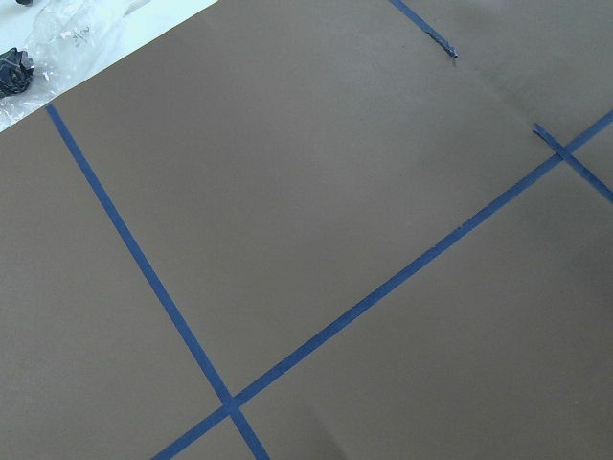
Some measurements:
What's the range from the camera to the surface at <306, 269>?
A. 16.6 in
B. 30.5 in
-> A. 16.6 in
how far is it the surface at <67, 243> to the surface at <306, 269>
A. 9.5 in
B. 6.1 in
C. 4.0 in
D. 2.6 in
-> A. 9.5 in
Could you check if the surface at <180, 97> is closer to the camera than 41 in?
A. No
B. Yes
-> B. Yes
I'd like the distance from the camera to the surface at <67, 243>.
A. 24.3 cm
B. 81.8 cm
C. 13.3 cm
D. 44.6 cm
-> D. 44.6 cm
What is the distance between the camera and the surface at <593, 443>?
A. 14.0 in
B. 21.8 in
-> A. 14.0 in
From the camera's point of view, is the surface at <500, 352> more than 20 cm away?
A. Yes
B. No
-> A. Yes
